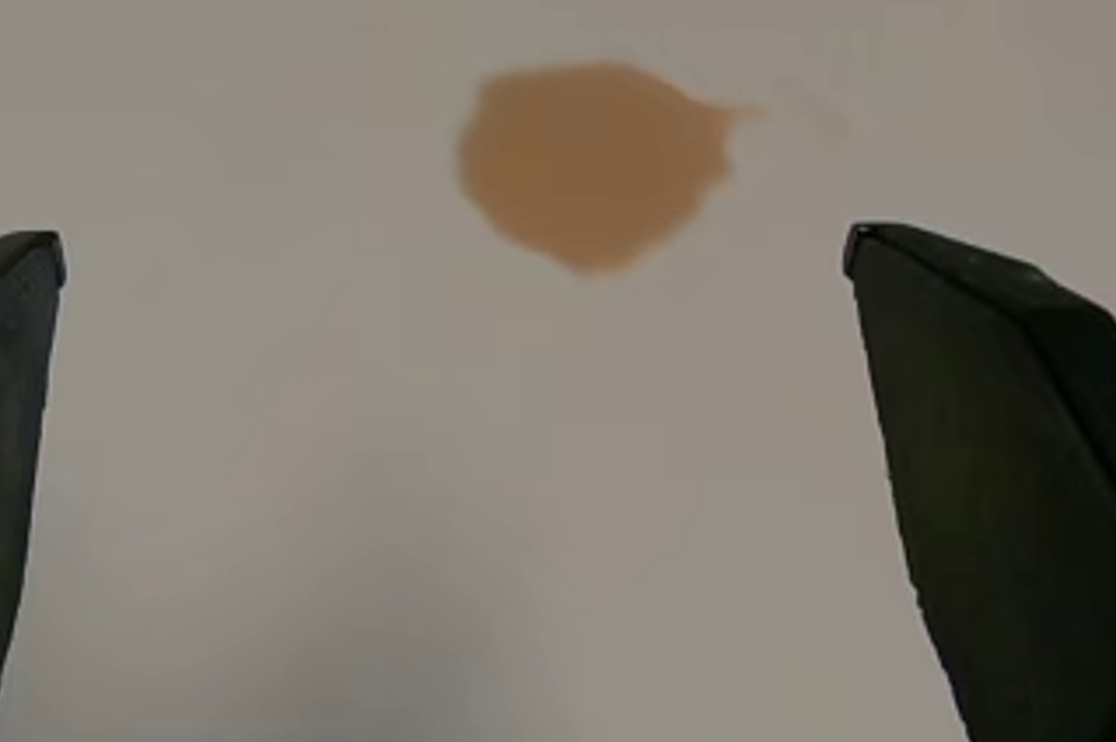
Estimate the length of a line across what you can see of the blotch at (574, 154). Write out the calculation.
True span ≈ 5.0 cm
Edges: (473, 110), (698, 209)
Span in pixels = sqrt((698 - 473)^2 + (209 - 110)^2) = 246 px
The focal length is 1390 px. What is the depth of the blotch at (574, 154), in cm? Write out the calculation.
Distance = focal length * true span / span in pixels = 1390 * 5.0 / 246 = 28.3 cm
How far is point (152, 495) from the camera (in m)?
0.22
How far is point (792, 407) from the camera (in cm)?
25.0
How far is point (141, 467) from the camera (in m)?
0.22
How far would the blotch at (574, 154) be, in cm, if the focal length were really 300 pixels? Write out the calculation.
Distance = focal length * true span / span in pixels = 300 * 5.0 / 246 = 6.1 cm
